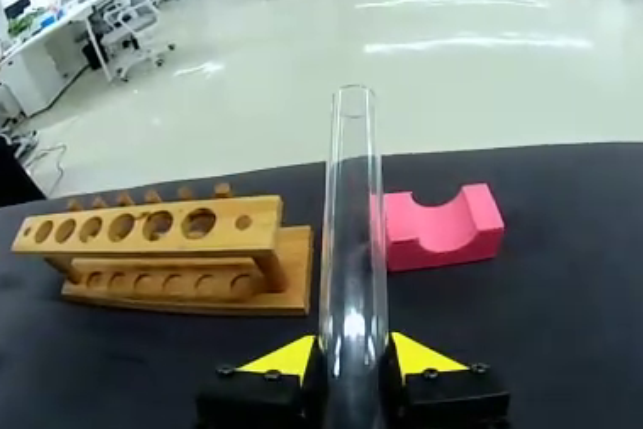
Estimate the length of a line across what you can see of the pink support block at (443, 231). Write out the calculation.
Real size ≈ 4.5 cm
Endpoints: (440, 205), (447, 265)
Apparent size = √((447 - 440)² + (265 - 205)²) = 60 px
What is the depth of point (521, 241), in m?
0.262
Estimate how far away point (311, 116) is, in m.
1.772
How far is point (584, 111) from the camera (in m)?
1.710
